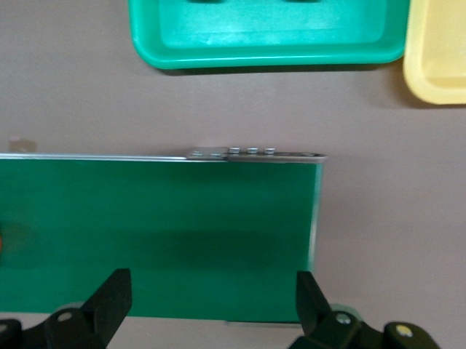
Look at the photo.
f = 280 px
What is the Euclidean distance from the gripper fingertips to the yellow tray at (435, 40) in inches? No need to be exact. Reply in plain English.
=> Distance is 11 in.
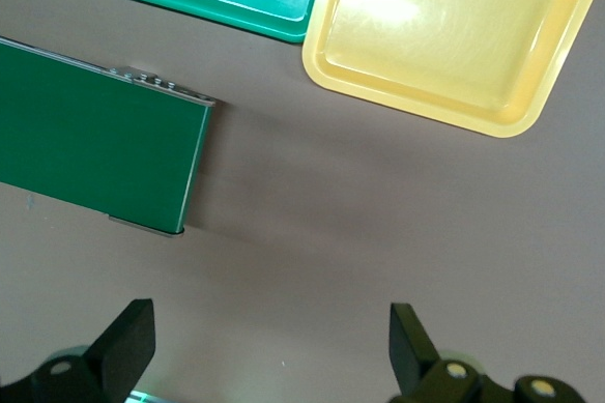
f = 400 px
What is the Euclidean distance from the gripper fingertips to the yellow tray at (448, 19) in inches? No need to be exact. Reply in plain English.
=> Distance is 15 in.
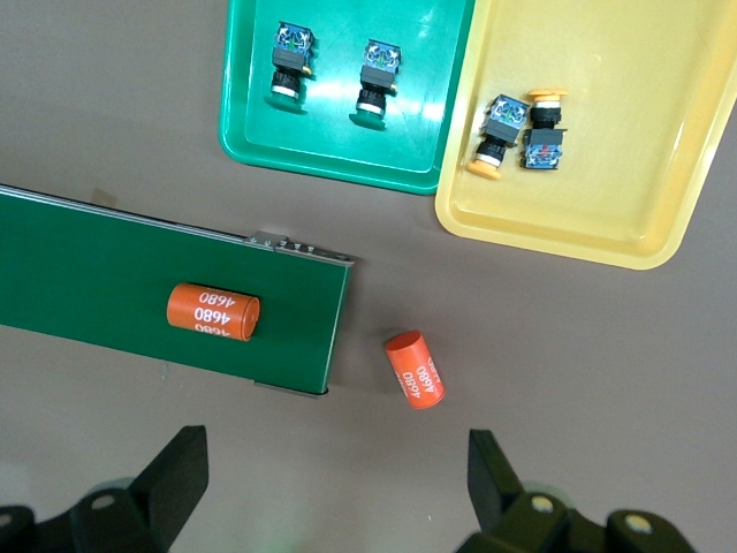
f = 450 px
What is the Euclidean distance from the gripper fingertips to the green tray at (318, 143) in inches? No need to be exact. Reply in plain English.
=> Distance is 15 in.
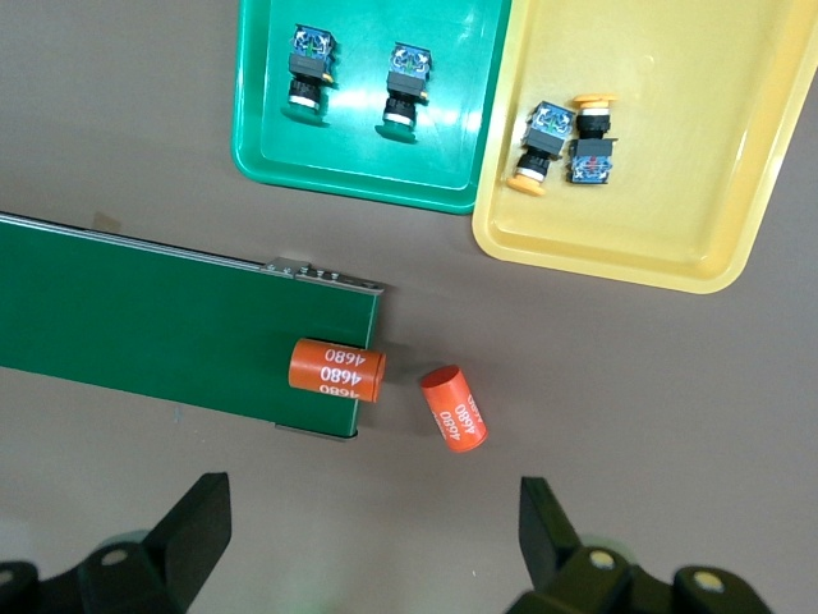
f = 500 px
What is the Euclidean distance from the gripper fingertips to the green tray at (345, 159) in inches? No need to be exact. Reply in plain English.
=> Distance is 15 in.
